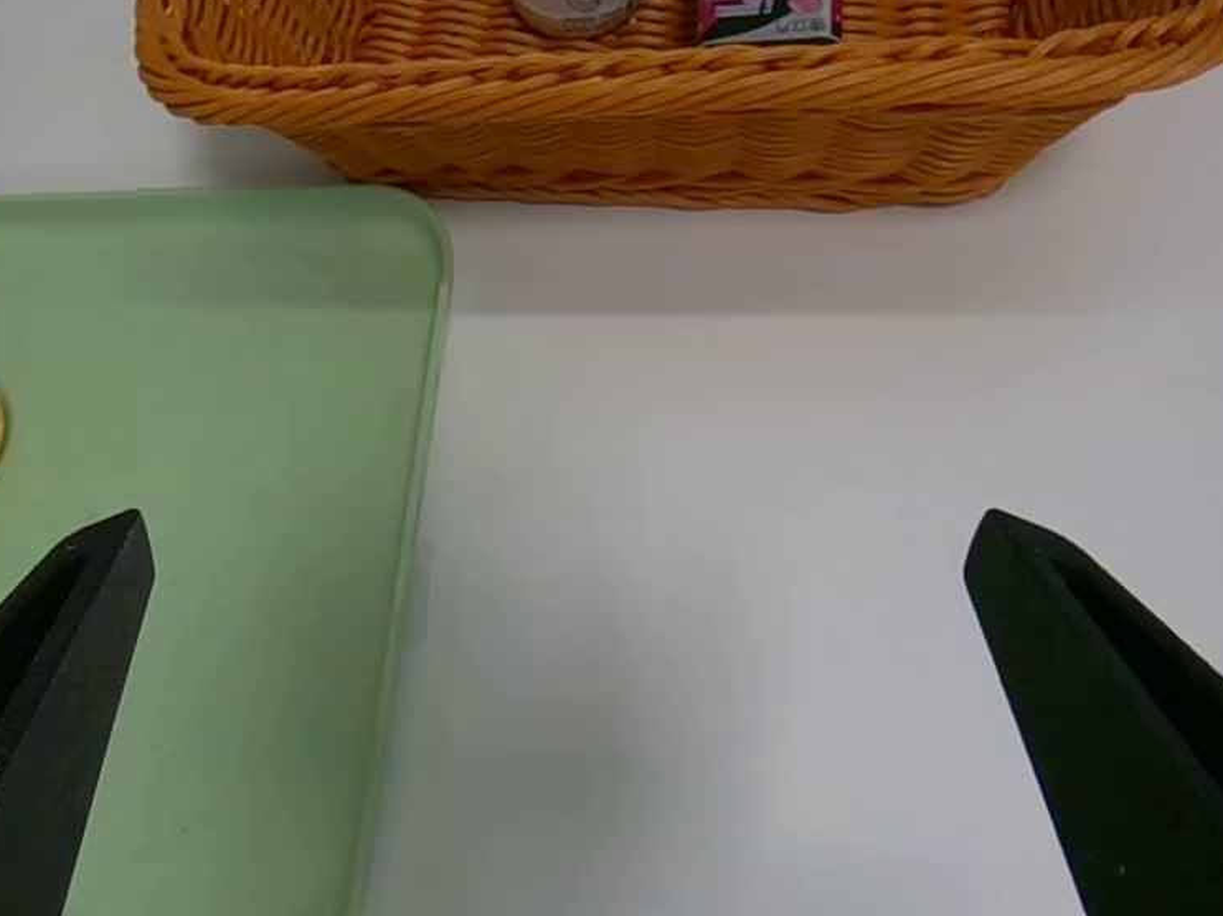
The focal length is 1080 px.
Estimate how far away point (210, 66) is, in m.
0.300
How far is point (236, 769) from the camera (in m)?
0.319
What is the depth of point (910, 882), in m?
0.279
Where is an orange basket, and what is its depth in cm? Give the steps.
Pixel: (700, 126)
Opposite edges: (155, 102), (1121, 102)
Size in the image = 1121 − 155 = 966 px
Real size ≈ 25.6 cm
Depth = focal length × real size ÷ size in the image = 1080 × 25.6 ÷ 966 = 28.6 cm
